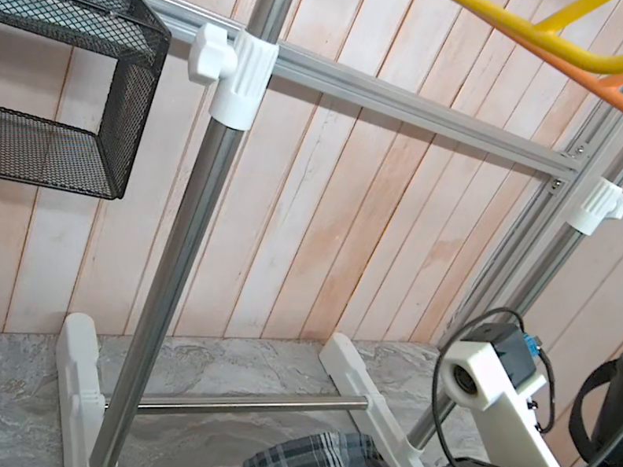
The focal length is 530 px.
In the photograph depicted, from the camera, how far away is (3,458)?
0.462 meters

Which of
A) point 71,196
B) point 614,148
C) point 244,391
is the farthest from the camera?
point 614,148

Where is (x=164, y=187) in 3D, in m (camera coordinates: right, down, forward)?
(-0.169, -0.049, 0.587)

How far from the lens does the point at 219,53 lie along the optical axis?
0.281 metres

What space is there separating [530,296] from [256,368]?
1.142ft

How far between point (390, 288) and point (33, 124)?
58.8 centimetres

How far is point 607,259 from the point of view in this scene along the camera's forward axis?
82.9 cm

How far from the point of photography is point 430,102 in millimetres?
651

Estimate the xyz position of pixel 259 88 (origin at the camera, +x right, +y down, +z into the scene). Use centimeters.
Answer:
(-3.1, -7.8, 29.8)

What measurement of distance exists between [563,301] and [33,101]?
0.800 m

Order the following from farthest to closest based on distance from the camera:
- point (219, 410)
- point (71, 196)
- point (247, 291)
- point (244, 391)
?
point (247, 291)
point (244, 391)
point (219, 410)
point (71, 196)

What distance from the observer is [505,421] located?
294 millimetres

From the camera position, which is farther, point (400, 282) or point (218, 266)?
point (400, 282)

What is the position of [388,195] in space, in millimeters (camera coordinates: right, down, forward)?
(105, -51, 753)

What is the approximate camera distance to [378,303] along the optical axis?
862 millimetres

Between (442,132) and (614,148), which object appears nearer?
(442,132)

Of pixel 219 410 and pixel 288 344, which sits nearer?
pixel 219 410

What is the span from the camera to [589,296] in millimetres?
848

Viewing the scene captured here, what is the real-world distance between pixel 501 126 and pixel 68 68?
22.79 inches

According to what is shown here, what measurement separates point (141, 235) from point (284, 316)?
10.23 inches

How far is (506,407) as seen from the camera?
0.953 feet

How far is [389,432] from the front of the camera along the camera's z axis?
659mm

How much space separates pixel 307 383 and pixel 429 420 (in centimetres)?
17.5
